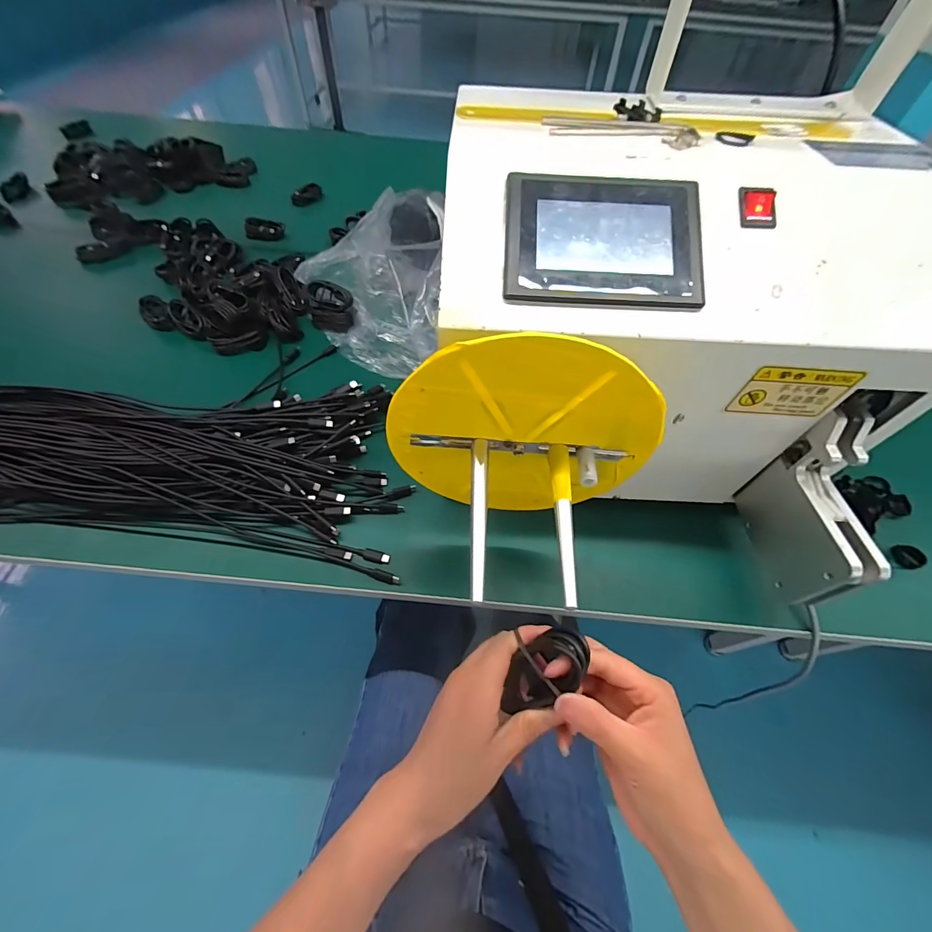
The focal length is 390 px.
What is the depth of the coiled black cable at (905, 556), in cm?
44.2
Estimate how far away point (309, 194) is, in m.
0.848
